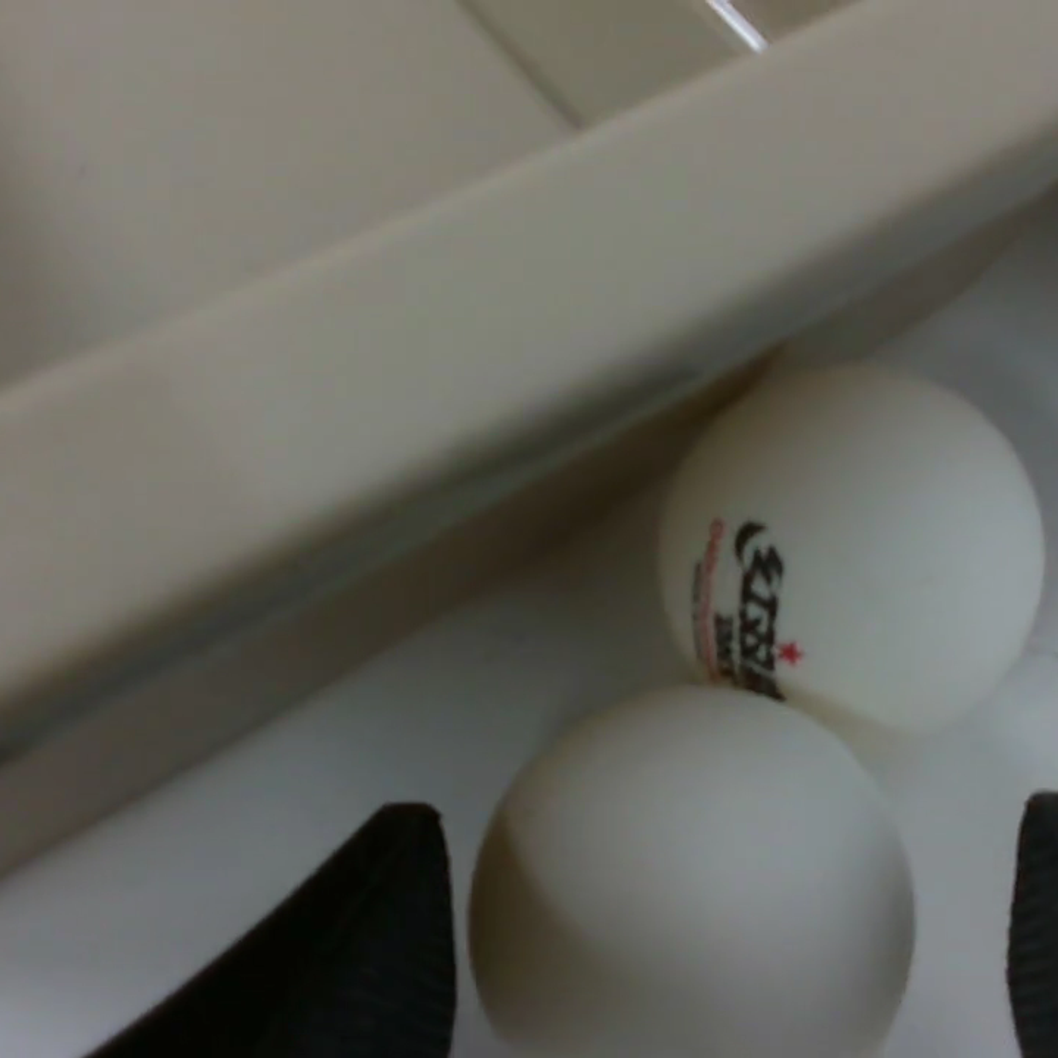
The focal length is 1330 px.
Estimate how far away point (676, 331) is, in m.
0.063
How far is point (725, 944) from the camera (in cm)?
10.2
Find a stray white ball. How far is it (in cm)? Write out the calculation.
Position in the image: (694, 876)
Edge pixels: (475, 872), (908, 872)
Span in pixels = 908 - 475 = 433 px
Real span ~ 3.6 cm
Depth = focal length * real span / span in pixels = 1330 * 3.6 / 433 = 11.1 cm
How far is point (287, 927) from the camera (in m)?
0.093
